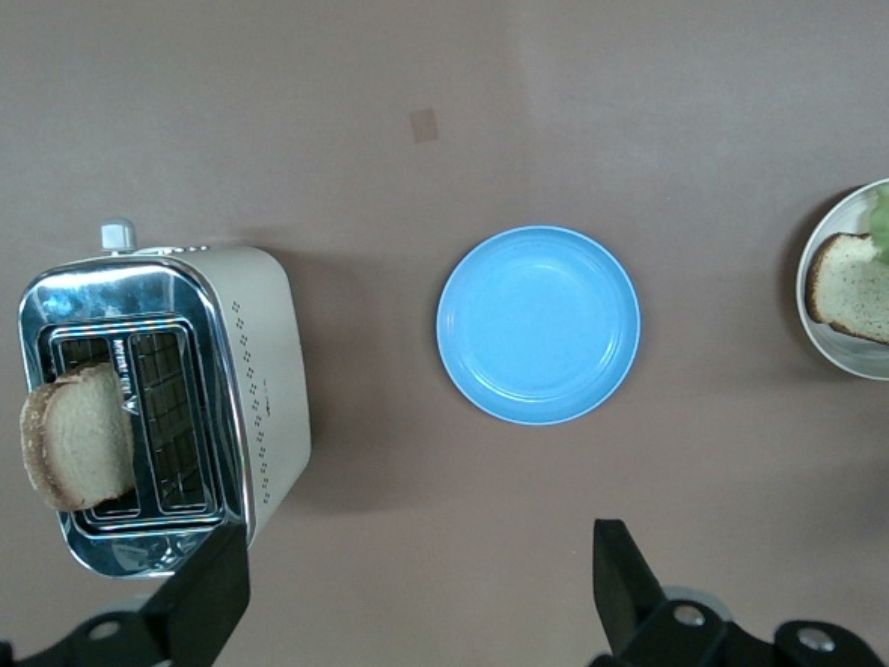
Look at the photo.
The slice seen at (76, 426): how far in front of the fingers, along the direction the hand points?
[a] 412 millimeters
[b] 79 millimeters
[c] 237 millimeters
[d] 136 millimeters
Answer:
c
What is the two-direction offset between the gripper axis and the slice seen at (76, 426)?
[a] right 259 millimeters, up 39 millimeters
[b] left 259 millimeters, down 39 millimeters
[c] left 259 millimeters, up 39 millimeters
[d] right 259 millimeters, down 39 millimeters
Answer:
b
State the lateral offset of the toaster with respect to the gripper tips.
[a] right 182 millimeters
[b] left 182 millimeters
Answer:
b
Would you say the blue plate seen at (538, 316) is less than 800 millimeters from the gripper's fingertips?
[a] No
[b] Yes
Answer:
b
